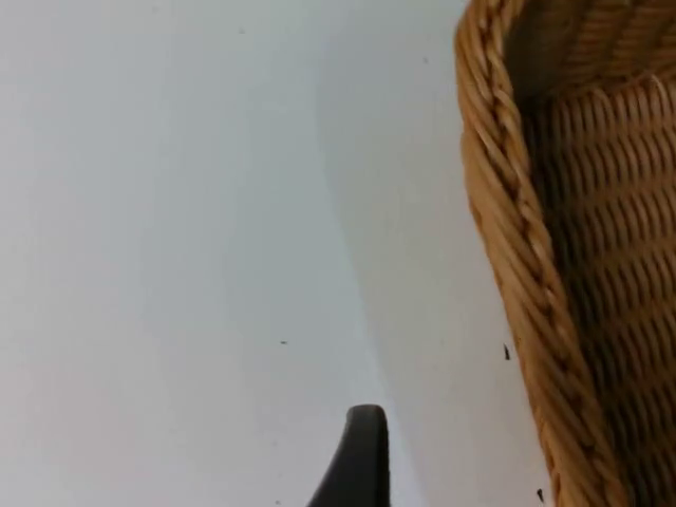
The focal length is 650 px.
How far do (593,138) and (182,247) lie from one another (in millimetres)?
165

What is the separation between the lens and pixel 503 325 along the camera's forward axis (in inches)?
9.89

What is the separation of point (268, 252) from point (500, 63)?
10.0 cm

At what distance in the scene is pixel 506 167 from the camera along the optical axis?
199mm

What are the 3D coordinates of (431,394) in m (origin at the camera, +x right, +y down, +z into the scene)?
(0.033, 0.048, 0.240)

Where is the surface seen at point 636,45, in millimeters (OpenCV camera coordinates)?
(111, -82, 246)

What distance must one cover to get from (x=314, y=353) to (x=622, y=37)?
161 millimetres

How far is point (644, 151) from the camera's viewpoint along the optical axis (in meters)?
0.263

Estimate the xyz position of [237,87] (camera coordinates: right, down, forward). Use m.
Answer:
(-0.039, -0.066, 0.241)

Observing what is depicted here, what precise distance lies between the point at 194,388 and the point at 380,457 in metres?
0.141

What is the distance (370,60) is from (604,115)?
0.316 ft

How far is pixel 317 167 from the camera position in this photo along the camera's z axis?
0.243m

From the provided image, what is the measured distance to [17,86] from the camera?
0.223 metres

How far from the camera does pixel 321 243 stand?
23.9 centimetres

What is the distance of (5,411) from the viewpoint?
206 mm

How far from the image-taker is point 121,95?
0.756 ft

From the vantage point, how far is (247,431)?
22.3 centimetres

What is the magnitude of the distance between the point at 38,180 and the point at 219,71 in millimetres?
74
